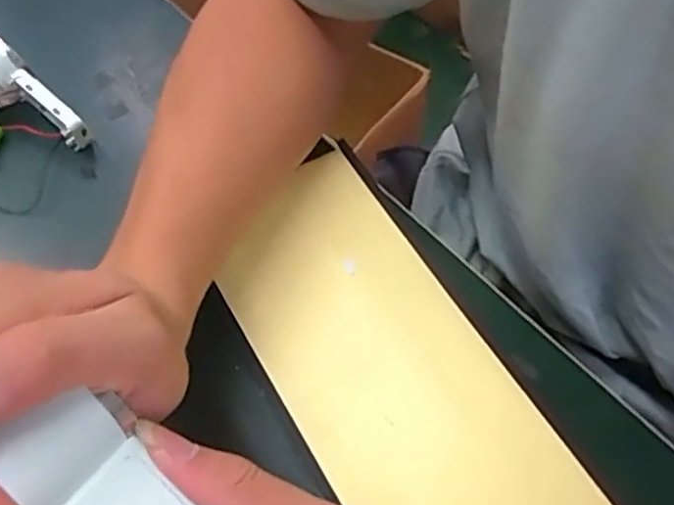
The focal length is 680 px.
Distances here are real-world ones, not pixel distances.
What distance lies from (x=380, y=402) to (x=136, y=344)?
6.05 inches

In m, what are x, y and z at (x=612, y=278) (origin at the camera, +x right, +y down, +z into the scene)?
(0.139, 0.013, 0.363)

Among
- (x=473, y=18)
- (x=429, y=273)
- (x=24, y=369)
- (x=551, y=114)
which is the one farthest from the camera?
(x=429, y=273)

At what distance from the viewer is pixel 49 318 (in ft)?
0.623

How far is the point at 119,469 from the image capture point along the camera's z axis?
198 millimetres

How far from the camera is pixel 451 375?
33.5 centimetres

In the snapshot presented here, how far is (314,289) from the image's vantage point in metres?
0.351

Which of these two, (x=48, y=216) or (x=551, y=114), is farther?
(x=48, y=216)

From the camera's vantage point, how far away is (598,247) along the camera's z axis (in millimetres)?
354

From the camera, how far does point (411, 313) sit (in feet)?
1.156

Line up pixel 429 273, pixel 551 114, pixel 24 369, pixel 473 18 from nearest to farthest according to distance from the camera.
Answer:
pixel 24 369, pixel 551 114, pixel 473 18, pixel 429 273

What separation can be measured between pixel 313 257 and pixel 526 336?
0.113 meters

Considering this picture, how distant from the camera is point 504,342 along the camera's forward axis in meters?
0.350

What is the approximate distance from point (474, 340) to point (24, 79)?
0.961 ft

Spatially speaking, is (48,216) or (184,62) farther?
(48,216)

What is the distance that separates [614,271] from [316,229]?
0.151 m

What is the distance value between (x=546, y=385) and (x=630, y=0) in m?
0.178

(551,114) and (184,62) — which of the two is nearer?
(551,114)

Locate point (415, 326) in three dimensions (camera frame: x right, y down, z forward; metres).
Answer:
(0.039, 0.037, 0.348)

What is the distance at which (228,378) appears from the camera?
1.093 feet

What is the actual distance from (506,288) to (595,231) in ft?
0.344

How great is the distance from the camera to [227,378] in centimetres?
33.4

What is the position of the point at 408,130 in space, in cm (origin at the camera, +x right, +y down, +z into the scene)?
(8.6, -15.1, 85.5)
